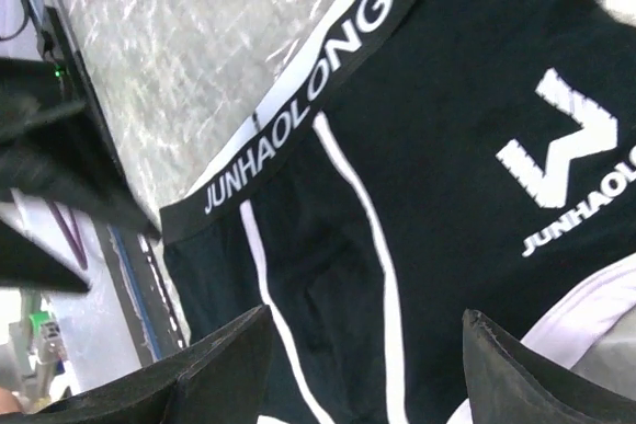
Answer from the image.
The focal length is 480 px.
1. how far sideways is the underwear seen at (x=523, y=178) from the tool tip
My estimate is 5.2 centimetres to the right.
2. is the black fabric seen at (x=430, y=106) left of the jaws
no
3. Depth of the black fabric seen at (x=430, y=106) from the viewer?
That's 17.9 centimetres.
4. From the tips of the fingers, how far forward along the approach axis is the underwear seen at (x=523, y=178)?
3.9 centimetres from the fingertips.
